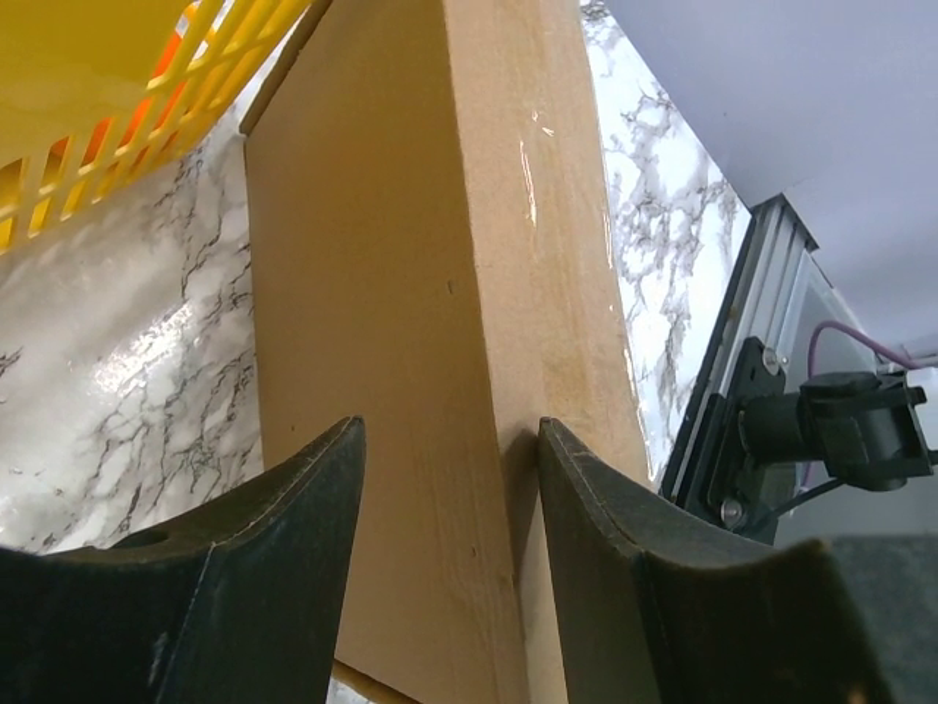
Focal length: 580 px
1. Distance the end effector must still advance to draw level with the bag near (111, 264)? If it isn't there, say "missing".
missing
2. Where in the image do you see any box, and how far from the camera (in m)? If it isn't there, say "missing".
(440, 264), 0.158 meters
